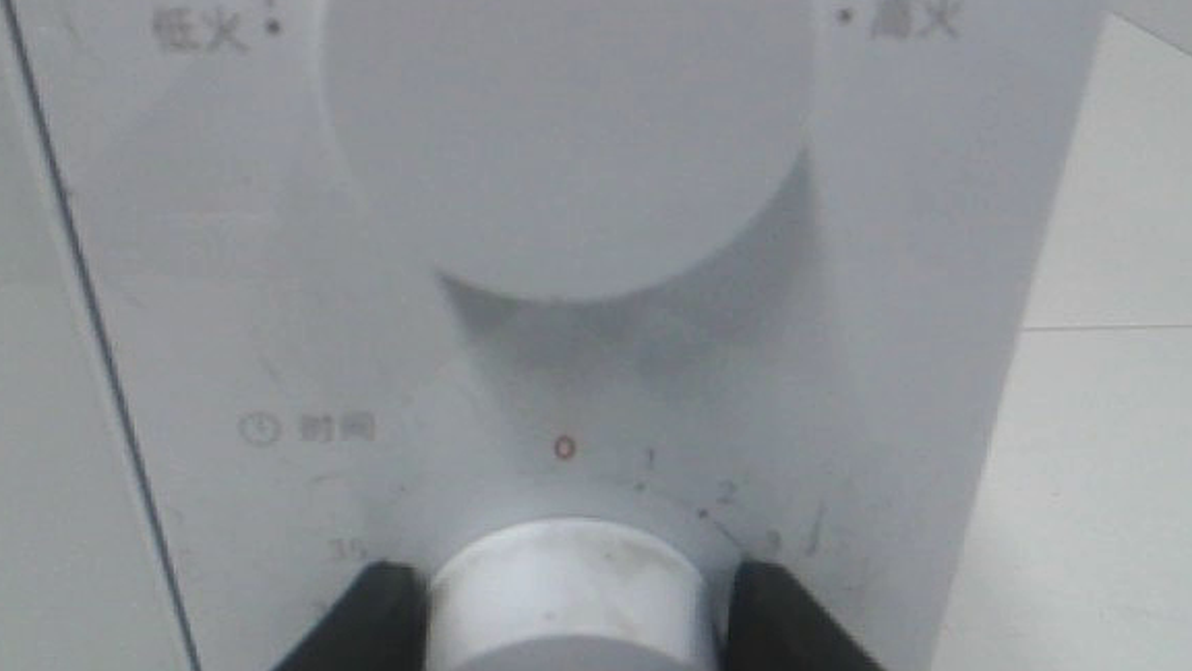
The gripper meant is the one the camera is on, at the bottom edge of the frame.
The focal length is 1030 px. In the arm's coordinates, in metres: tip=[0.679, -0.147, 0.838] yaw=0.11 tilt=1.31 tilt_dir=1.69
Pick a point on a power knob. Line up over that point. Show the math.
Power knob: at (561, 88)
Going straight down, the gripper lands at: (569, 637)
Offset right in the picture: about -0.001 m
Offset up in the picture: about -0.005 m (measured parallel to the ground, though from here the point appears above the landing spot)
Picture right, in the arm's axes = (cos(yaw), sin(yaw)) = (cos(0.11), sin(0.11)) = (0.994, 0.110)
Picture up, in the arm's axes = (-sin(yaw), cos(yaw)) = (-0.110, 0.994)
Move = offset right * picture right + offset up * picture up = -0.001 * (0.994, 0.110) + (-0.005) * (-0.110, 0.994) = (0.000, -0.005) m
Goal = tip + move = (0.679, -0.147) + (0.000, -0.005) = (0.679, -0.152) m
Distance to move = sqrt(0.000^2 + (-0.005)^2) = 0.005 m
Lined up to begin with (within 0.02 m)? 0.005 < 0.02, so yes
